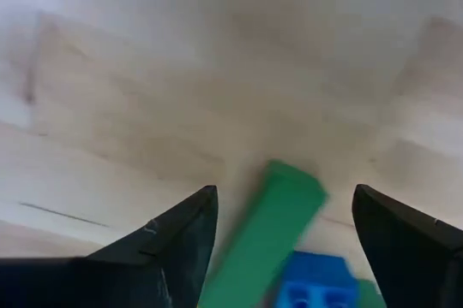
Give the straight-line distance between the blue block located at (315, 281) and the tool tip. In mm, please.
Answer:
40
Give the straight-line distance between the green bar located at (271, 227) and the tool tip. In mm, please.
Answer:
16
